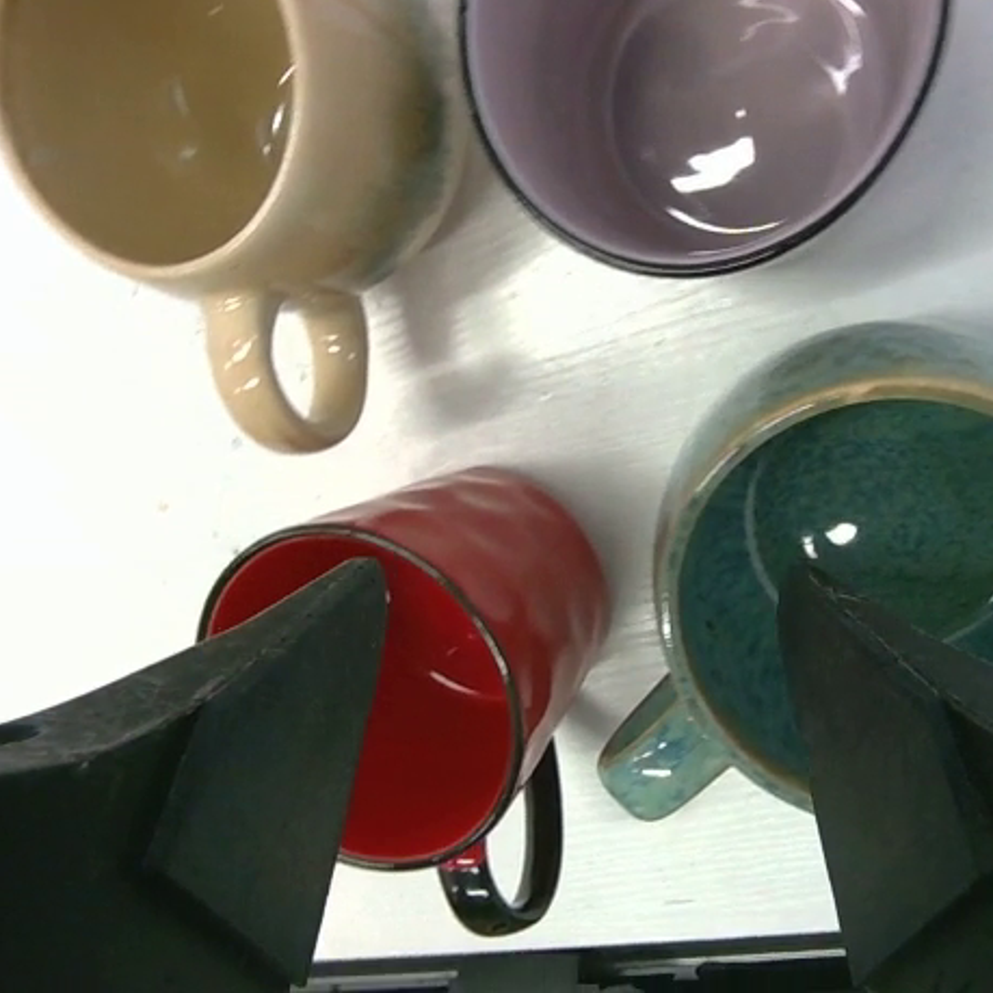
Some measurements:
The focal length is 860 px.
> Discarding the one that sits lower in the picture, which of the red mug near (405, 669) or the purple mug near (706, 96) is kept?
The purple mug
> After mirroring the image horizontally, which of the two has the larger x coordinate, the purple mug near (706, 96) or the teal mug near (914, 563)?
The purple mug
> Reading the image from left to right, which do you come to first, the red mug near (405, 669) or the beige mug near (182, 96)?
The beige mug
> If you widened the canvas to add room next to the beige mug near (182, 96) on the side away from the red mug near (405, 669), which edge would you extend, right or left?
Left
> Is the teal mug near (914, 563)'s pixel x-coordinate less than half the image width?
No
